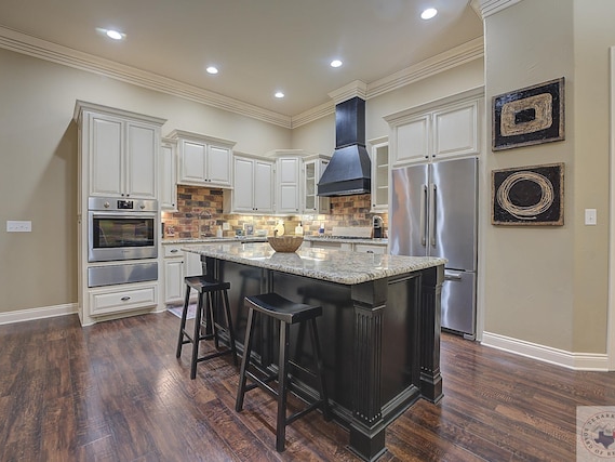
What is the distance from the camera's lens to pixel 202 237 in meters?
5.12

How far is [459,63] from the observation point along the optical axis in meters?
4.04

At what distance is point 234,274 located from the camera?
8.98 ft

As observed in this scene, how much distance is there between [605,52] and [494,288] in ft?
6.78

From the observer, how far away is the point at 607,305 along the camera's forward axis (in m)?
2.54

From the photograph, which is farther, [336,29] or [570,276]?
[336,29]

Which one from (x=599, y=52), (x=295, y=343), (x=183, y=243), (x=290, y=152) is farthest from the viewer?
(x=290, y=152)

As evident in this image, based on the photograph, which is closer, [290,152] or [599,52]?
[599,52]

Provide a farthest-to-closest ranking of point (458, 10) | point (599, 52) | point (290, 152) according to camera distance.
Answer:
point (290, 152)
point (458, 10)
point (599, 52)

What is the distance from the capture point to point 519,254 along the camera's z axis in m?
2.83

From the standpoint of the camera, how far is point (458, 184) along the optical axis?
3.22 metres

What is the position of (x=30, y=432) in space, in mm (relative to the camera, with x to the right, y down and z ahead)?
(-1544, 1121, 1641)

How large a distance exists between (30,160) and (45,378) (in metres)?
2.72

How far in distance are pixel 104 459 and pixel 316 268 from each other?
1.41 metres

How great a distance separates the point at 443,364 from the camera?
262cm

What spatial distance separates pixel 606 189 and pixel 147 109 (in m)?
5.30

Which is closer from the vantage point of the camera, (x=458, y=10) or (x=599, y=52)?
(x=599, y=52)

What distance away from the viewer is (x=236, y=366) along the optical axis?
2.49 meters

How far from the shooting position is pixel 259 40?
3.69 m

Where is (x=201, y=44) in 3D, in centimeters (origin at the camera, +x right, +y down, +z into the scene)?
(-131, -228, 373)

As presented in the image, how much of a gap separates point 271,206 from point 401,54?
3.08 meters

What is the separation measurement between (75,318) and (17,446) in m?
2.50

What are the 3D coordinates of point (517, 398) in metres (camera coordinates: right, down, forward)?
(1.38, 1.10, 2.10)
